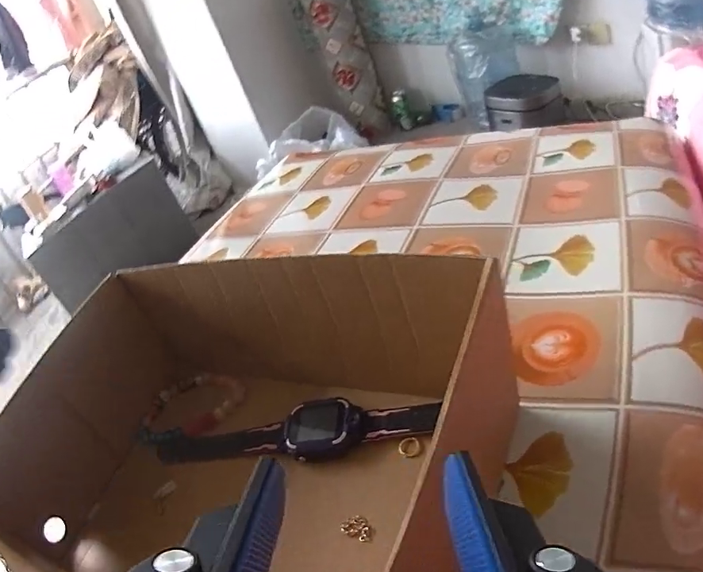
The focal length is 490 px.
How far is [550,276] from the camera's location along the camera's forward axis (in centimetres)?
35.9

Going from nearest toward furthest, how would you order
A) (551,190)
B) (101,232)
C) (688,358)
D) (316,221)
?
1. (688,358)
2. (551,190)
3. (316,221)
4. (101,232)

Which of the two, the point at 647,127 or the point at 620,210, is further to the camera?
the point at 647,127

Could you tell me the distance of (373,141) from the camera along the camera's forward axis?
202.1 centimetres

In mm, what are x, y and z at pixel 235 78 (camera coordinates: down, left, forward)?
(-795, 439, 1698)

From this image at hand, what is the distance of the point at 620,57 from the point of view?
62.94 inches

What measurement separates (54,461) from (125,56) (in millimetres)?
2035

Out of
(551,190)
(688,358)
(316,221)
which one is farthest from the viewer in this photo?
(316,221)

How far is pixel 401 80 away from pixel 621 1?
1.027m

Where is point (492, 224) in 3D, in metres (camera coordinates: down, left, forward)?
(-0.060, -0.131, 0.441)

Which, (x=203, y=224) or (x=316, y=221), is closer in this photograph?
(x=316, y=221)

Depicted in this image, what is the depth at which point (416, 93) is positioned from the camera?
2.069 m

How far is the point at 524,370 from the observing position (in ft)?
0.982

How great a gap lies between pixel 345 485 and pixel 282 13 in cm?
209.5

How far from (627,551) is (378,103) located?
2048mm

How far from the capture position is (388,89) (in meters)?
2.095

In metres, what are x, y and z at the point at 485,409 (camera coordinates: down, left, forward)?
(0.054, -0.060, 0.205)

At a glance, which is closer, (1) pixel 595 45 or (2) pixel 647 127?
(2) pixel 647 127

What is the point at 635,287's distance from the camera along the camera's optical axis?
1.019ft

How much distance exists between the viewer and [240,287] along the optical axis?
0.316 meters

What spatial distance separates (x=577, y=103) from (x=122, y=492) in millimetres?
2033

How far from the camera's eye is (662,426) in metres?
0.224

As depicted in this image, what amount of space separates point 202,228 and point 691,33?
6.534 feet
